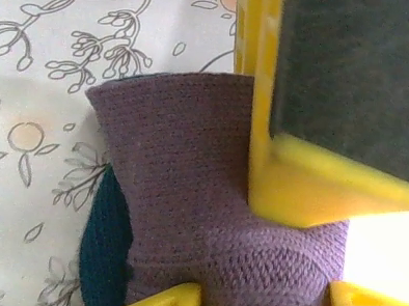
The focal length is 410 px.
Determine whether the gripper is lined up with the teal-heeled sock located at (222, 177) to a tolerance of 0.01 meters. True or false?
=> False.
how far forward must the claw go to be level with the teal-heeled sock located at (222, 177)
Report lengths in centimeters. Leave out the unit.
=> 0.9
